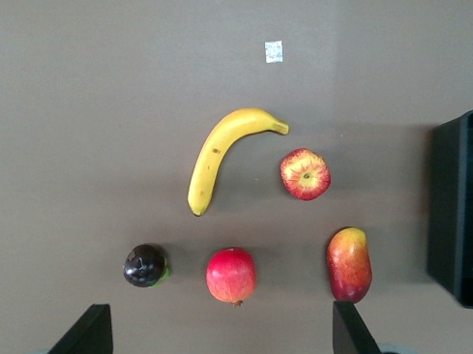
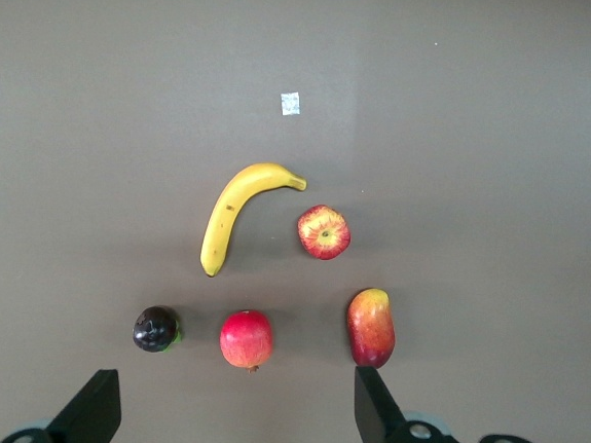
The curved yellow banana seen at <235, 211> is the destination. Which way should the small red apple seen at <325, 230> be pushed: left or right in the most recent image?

left

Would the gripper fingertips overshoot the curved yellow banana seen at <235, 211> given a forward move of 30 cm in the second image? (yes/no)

No

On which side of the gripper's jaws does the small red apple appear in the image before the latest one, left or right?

right

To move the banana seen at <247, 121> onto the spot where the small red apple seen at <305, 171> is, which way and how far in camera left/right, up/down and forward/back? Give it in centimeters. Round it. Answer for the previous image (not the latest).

right by 8, down by 7, back by 1

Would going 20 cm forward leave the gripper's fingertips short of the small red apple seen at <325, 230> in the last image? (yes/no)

Yes

